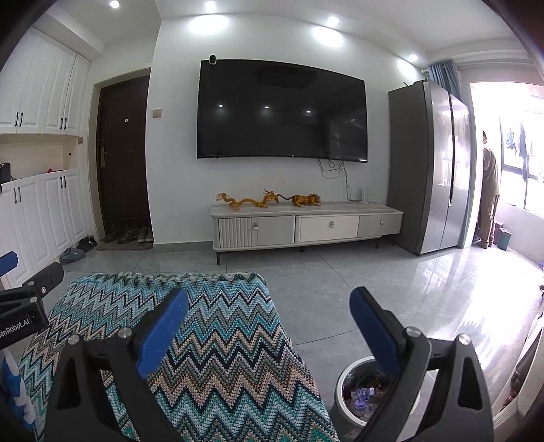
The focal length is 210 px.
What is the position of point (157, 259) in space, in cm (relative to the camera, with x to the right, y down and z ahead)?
(-97.4, 26.7, 163.2)

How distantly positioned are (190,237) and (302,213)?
988 millimetres

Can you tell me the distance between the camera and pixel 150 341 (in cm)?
6.8

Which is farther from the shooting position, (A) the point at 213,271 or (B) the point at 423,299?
(A) the point at 213,271

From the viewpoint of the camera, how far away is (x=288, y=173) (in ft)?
5.761

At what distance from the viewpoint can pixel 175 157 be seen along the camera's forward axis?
153.0 cm

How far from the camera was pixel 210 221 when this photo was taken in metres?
1.747

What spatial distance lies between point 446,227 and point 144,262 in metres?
2.957

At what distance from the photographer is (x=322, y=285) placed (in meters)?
1.322

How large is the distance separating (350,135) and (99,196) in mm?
2929

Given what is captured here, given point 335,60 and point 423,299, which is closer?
point 423,299

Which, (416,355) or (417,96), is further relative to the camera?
(417,96)

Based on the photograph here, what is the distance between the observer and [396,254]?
1736 mm

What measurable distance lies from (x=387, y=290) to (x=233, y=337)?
1.244 m

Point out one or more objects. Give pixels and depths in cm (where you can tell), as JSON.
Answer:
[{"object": "round bin", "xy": [340, 401], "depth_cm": 35.1}, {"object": "zigzag-patterned knitted cloth", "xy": [217, 343], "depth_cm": 32.7}, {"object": "tiled floor", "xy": [340, 289], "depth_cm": 127.1}, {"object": "wall-mounted television", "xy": [282, 112], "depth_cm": 153.1}, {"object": "white TV cabinet", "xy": [306, 227], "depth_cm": 165.1}, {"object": "person", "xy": [490, 190]}]

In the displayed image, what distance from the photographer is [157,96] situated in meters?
1.334

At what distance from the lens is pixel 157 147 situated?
1.480 metres

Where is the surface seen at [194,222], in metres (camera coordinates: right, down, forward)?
(-0.648, -0.053, 1.728)
